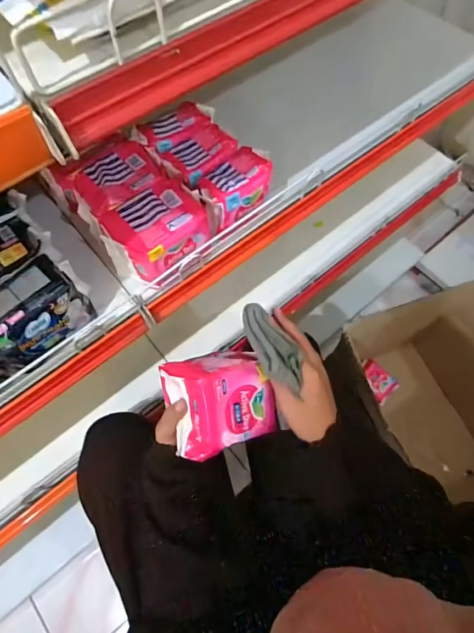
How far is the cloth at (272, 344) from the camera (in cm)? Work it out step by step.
Edges: (252, 303), (299, 396)
True size ≈ 11.6 cm
Size in the image = √((299 - 252)² + (396 - 303)²) = 104 px
Focal length ≈ 380 px
Distance from the camera = focal length × true size / size in the image = 380 × 11.6 / 104 = 42.4 cm
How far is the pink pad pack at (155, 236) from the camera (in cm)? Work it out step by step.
Edges: (128, 260), (203, 204)
True size ≈ 12.3 cm
Size in the image = √((203 - 128)² + (260 - 204)²) = 94 px
Distance from the camera = focal length × true size / size in the image = 380 × 12.3 / 94 = 49.7 cm
